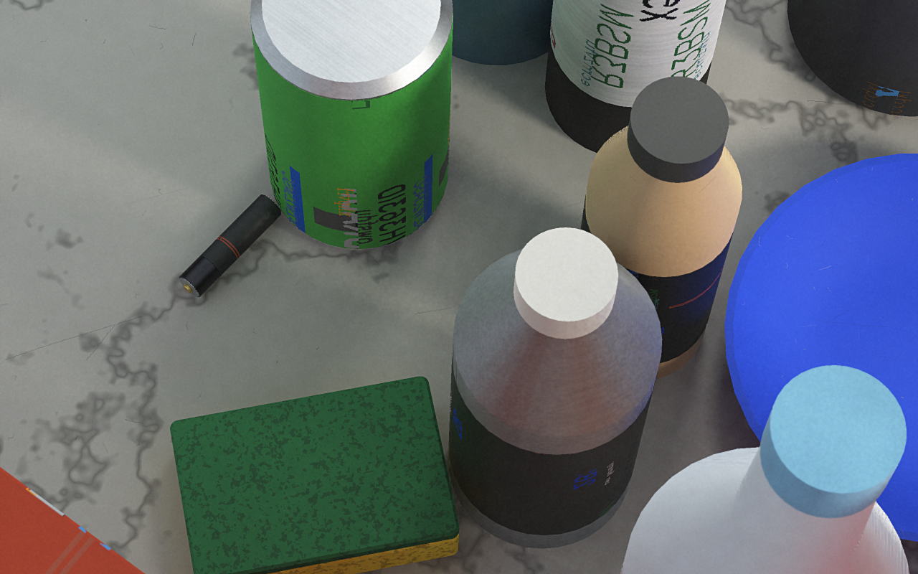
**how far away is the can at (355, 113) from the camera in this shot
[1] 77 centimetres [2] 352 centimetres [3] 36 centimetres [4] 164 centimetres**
1

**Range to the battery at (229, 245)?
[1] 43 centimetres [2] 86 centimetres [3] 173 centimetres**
2

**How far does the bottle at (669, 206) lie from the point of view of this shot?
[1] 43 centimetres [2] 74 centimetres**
2

